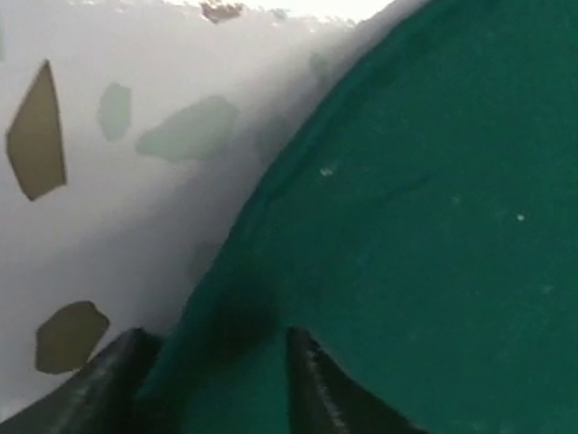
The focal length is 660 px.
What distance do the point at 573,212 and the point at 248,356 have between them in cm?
10.2

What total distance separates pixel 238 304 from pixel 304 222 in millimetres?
25

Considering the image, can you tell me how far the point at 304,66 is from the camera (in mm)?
145

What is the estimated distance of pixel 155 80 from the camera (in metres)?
0.133

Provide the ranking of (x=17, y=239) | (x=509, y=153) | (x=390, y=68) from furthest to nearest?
(x=509, y=153) → (x=390, y=68) → (x=17, y=239)

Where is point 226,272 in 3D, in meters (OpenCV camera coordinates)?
(-0.015, 0.013, 0.152)

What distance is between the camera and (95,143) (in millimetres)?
132

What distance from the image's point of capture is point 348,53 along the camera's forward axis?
14.9cm

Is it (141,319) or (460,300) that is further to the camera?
(460,300)

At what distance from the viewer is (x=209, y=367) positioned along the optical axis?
15.6cm

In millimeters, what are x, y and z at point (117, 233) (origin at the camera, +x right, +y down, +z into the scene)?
(-37, 3, 140)

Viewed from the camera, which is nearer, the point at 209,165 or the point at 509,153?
the point at 209,165

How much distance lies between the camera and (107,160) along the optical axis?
134mm

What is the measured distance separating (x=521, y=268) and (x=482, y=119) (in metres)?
0.047

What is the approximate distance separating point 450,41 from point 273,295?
73mm

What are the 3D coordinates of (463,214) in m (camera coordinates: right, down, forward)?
(0.045, -0.001, 0.175)

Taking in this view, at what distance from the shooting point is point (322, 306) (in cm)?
16.5

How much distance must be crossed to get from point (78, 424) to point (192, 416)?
7.2 centimetres

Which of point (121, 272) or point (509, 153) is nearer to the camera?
point (121, 272)

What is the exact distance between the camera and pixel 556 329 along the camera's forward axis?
0.203m

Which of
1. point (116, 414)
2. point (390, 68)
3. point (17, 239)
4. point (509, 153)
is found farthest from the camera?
point (509, 153)

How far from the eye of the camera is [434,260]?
0.176 m

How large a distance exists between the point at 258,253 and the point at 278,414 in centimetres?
4.6
